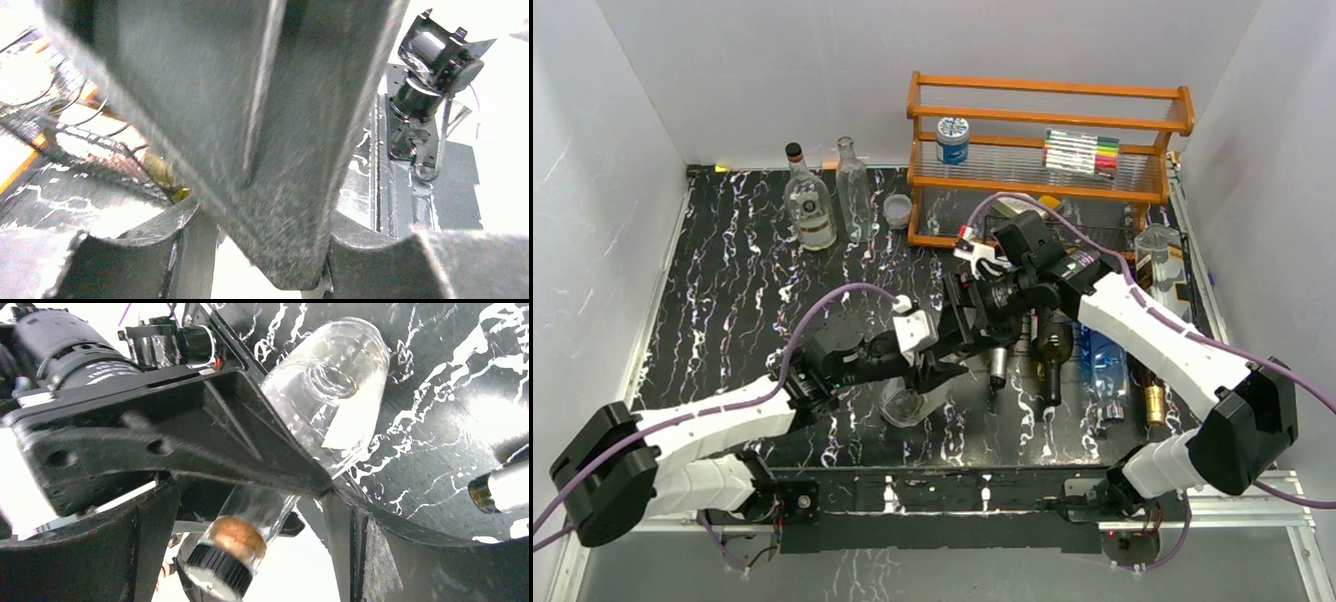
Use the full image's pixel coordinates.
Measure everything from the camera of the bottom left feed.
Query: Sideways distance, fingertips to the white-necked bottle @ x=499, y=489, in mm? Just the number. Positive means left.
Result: -164
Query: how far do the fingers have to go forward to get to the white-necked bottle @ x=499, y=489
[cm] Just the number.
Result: 1.2
